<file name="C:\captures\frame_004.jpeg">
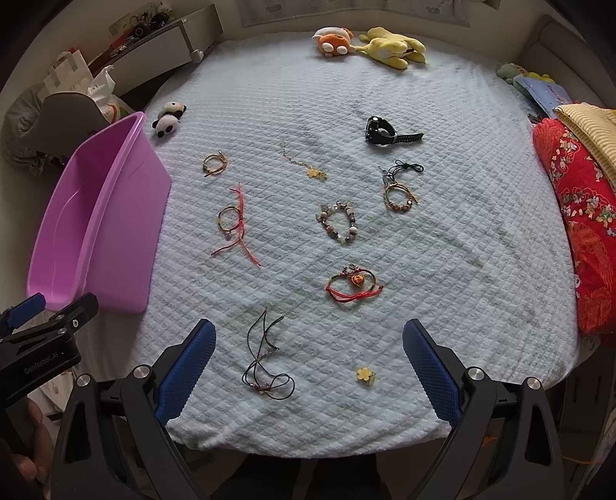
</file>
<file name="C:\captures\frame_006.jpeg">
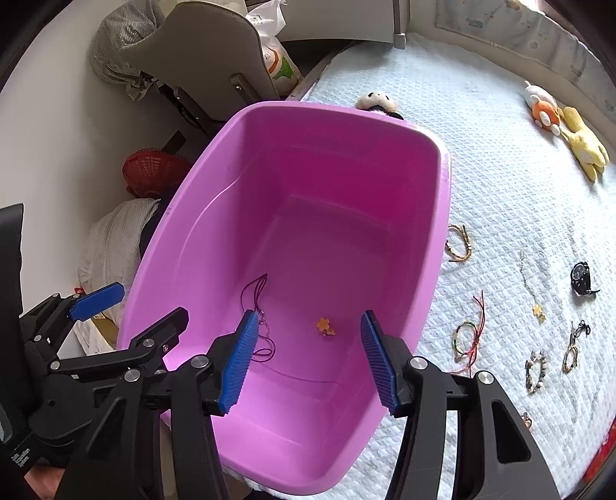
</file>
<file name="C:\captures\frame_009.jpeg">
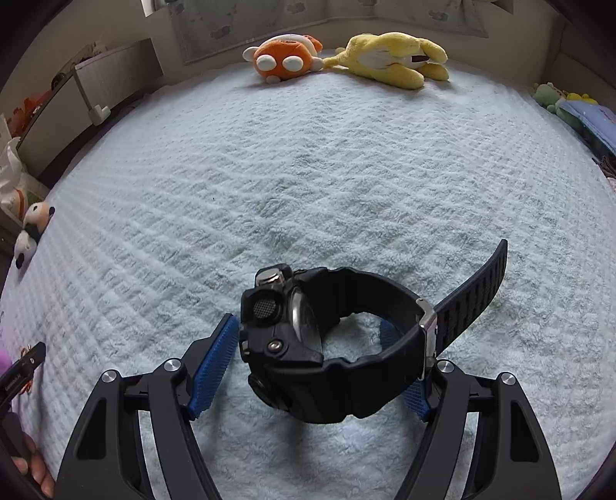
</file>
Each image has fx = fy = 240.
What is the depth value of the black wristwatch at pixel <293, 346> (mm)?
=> 70 mm
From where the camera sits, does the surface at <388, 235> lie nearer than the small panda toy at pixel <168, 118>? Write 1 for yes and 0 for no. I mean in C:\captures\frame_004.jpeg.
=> 1
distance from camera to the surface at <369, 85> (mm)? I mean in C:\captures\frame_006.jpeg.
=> 462 mm
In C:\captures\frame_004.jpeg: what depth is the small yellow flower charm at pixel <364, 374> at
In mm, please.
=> 300 mm
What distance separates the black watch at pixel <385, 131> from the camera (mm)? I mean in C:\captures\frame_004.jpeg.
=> 444 mm
